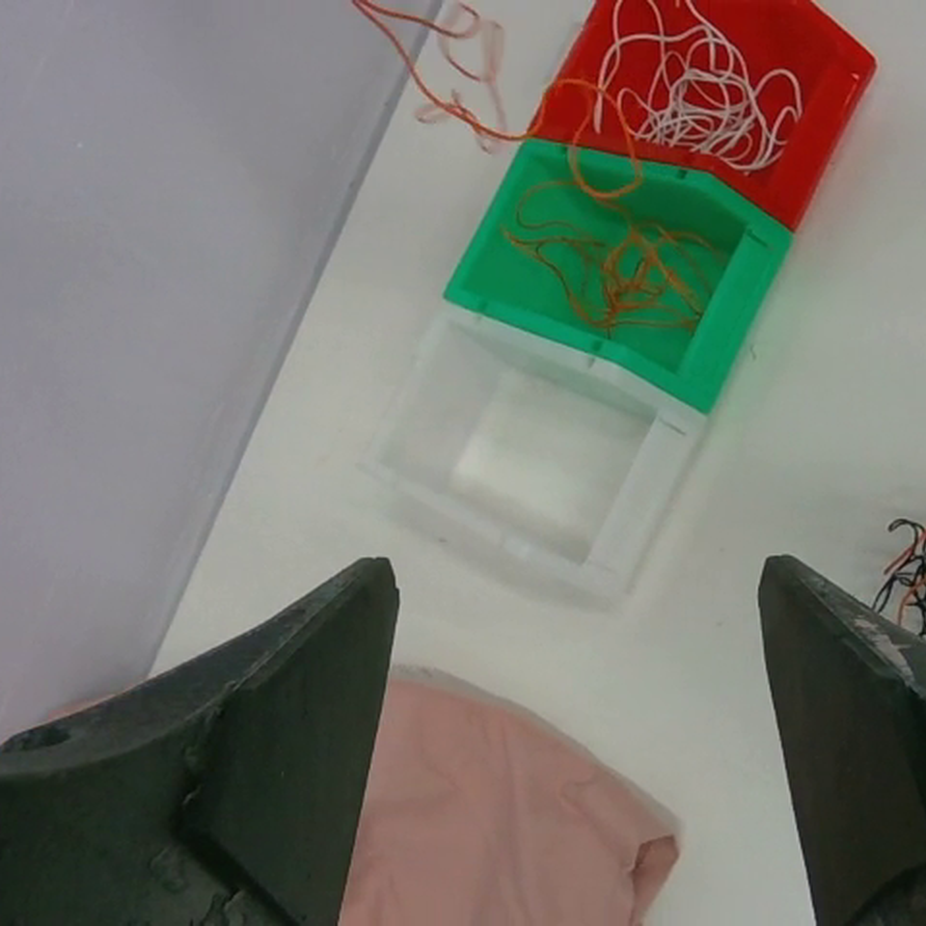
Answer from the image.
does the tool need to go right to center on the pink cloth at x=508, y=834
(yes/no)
no

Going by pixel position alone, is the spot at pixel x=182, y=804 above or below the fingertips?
below

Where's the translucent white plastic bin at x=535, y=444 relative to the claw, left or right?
left

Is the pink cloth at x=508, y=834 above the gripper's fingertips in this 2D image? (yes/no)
no

